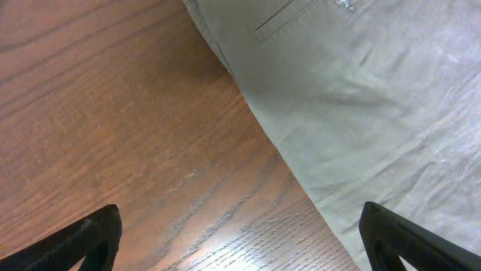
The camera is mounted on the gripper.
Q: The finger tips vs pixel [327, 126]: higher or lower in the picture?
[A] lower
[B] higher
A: A
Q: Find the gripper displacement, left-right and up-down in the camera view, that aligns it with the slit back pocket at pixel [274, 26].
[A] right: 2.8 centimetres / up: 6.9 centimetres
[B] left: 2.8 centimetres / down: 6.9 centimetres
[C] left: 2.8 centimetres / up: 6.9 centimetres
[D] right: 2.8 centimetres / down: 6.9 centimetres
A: A
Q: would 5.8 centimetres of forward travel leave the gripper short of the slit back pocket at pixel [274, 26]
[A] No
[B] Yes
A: B
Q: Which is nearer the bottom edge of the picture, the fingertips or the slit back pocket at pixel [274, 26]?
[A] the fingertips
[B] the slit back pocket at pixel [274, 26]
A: A
